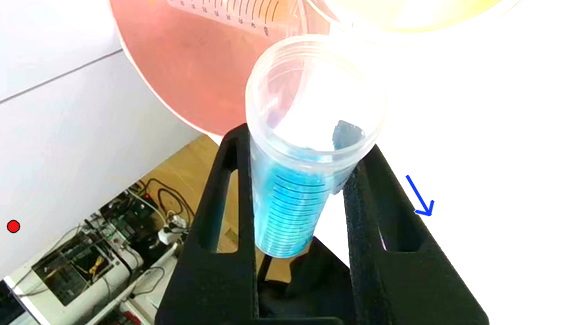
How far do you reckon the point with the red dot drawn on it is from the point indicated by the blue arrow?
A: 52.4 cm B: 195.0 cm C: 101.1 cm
A

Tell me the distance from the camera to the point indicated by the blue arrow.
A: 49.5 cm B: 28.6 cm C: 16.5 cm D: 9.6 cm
B

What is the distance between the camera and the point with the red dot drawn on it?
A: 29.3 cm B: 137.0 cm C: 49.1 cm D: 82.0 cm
C

